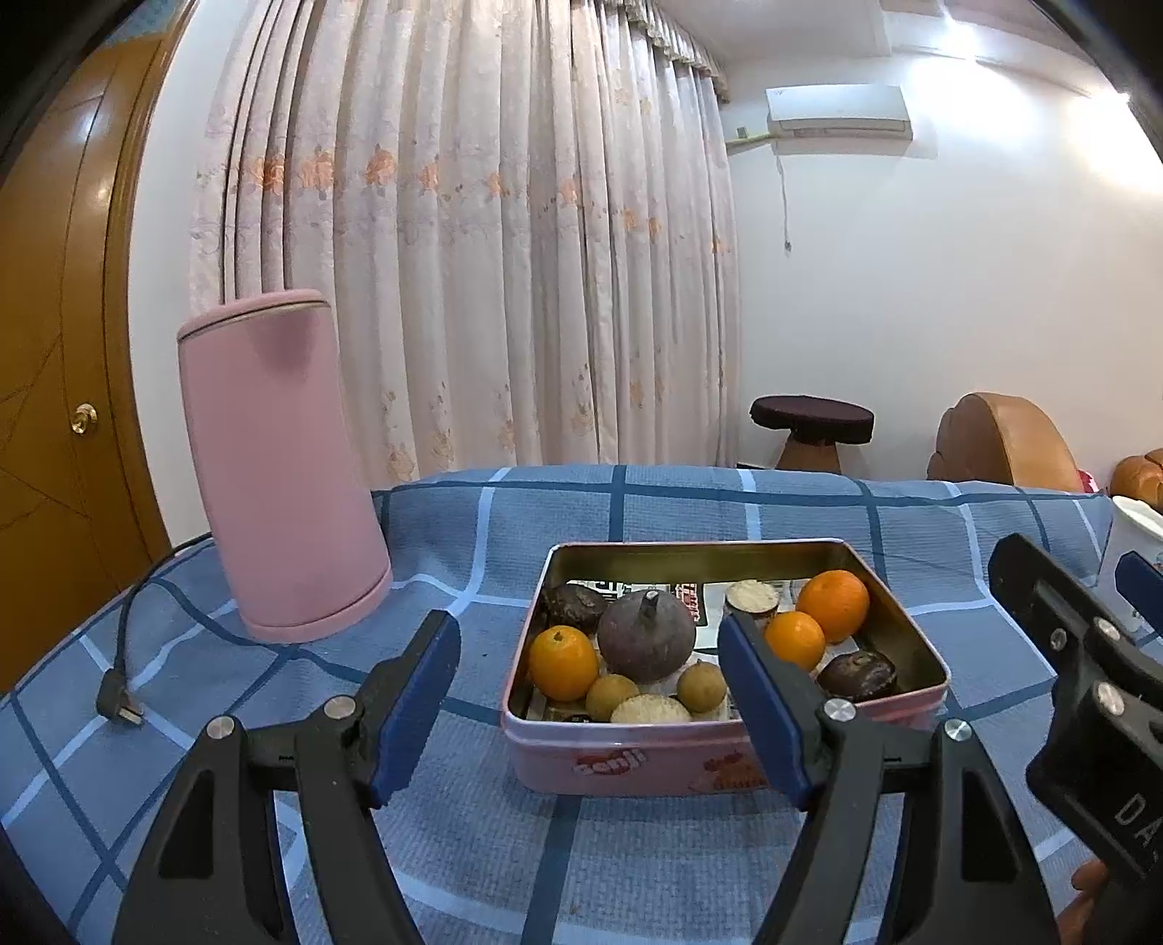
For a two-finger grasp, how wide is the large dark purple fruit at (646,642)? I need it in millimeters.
50mm
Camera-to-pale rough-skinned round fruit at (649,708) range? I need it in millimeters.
171mm
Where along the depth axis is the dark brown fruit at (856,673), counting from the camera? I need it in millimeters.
179mm
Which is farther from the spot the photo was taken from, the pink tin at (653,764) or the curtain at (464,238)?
The curtain
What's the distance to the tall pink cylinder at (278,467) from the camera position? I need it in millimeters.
227mm
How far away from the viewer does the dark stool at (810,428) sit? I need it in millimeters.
1806mm
